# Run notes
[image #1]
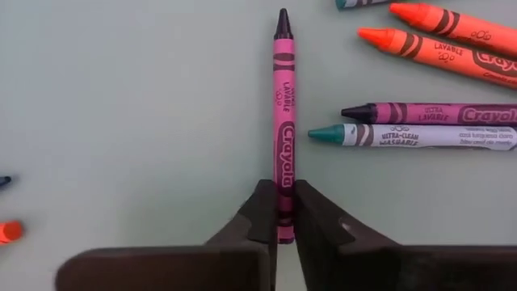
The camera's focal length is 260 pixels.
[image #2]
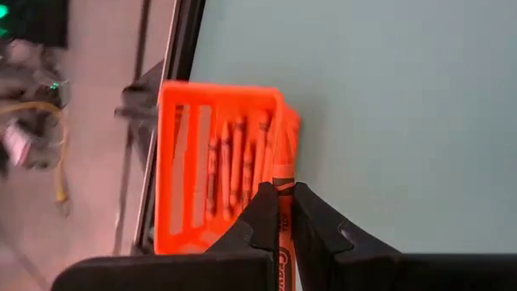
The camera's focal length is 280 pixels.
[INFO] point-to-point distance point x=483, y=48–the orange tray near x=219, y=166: 20.9 cm
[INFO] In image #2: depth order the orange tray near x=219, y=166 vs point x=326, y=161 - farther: the orange tray near x=219, y=166
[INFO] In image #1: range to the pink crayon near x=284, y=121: 10.0 cm
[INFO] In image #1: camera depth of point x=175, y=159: 10.5 cm
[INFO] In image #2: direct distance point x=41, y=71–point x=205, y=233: 276.5 cm
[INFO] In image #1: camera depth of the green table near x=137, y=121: 10.4 cm
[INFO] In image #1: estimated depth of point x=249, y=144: 10.6 cm
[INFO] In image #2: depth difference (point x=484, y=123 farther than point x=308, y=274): 7.4 cm
